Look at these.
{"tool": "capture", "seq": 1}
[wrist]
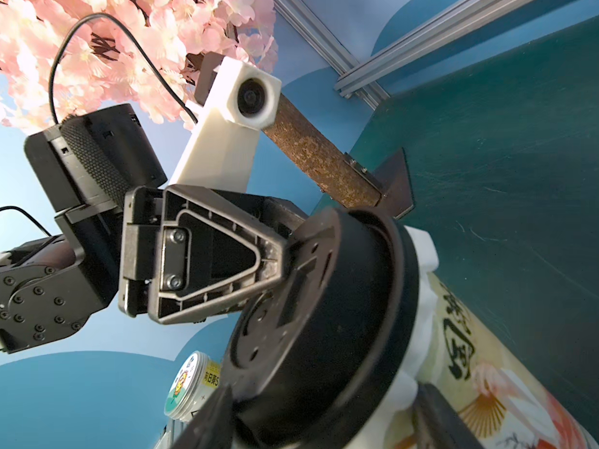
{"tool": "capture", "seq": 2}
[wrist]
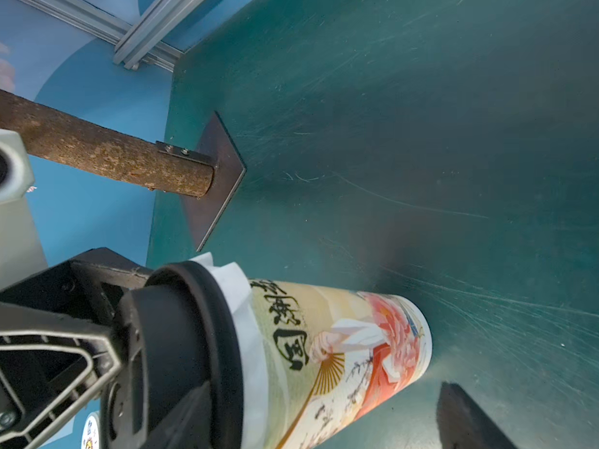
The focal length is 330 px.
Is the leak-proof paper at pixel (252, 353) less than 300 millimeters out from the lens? Yes
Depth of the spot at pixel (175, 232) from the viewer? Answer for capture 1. 166 millimeters
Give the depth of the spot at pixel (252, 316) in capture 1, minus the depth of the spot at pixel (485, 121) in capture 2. -87 millimeters
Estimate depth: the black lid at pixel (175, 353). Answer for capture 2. 103 millimeters
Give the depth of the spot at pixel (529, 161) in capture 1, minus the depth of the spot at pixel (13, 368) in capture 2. 138 millimeters
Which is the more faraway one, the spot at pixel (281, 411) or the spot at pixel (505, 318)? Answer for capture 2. The spot at pixel (505, 318)
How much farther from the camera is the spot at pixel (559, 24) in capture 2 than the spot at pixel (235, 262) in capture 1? 30 millimeters
